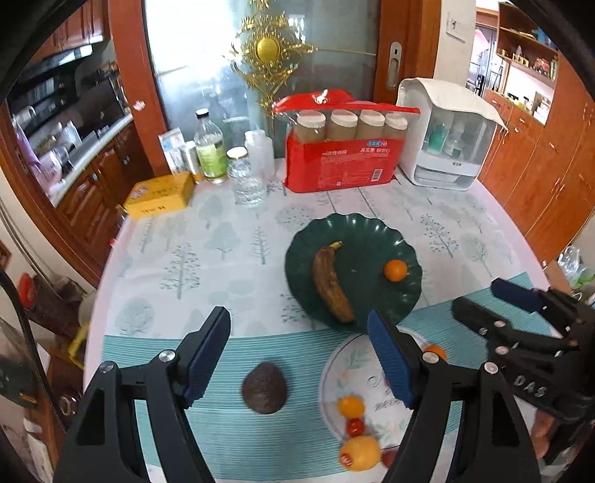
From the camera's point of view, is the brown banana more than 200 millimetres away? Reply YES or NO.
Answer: YES
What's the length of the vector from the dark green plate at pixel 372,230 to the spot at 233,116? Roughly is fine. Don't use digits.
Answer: four hundred eighty millimetres
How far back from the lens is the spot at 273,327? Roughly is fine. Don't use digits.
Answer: three hundred thirty-nine millimetres
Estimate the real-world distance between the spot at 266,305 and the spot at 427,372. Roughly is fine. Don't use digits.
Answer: three hundred sixteen millimetres
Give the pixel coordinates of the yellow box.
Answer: 160,193
